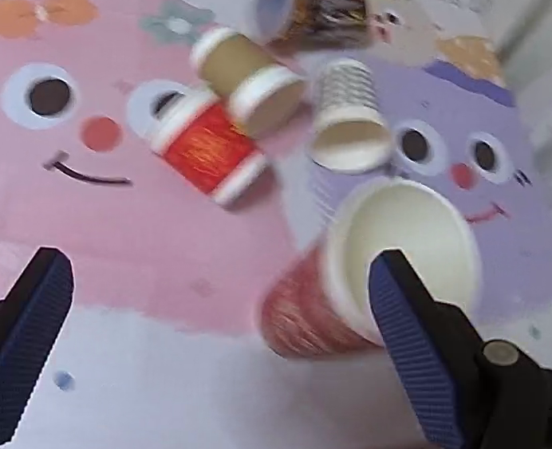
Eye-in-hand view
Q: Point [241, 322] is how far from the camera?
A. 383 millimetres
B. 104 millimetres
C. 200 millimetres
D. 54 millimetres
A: A
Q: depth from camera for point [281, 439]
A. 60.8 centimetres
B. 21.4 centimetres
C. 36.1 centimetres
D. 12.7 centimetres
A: C
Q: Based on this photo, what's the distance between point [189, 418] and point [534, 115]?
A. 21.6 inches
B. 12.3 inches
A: A
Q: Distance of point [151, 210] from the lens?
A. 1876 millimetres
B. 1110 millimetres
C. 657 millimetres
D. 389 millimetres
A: D
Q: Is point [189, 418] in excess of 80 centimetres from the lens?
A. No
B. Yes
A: A
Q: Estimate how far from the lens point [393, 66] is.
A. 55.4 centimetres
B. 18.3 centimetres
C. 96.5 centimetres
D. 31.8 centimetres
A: A
